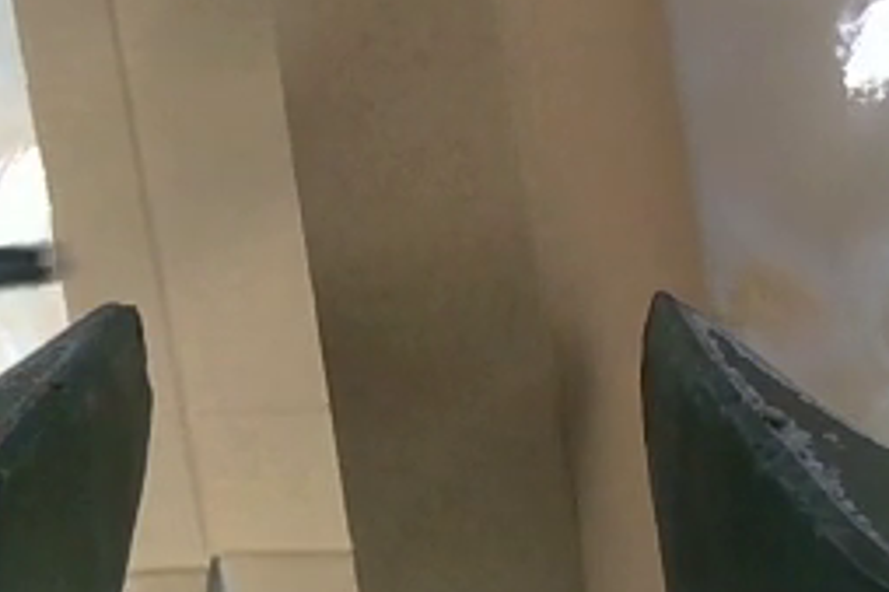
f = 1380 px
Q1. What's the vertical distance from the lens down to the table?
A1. The camera is at 210 mm.

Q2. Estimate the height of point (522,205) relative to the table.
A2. Its height is 85 mm.

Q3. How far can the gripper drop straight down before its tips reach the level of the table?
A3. I'd estimate 83 mm.

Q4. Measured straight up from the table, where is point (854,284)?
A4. It's 0 mm up.

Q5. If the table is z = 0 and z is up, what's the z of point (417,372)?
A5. It's 89 mm up.

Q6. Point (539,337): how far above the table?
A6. It's 85 mm up.

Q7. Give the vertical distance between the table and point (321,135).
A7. It's 91 mm up.

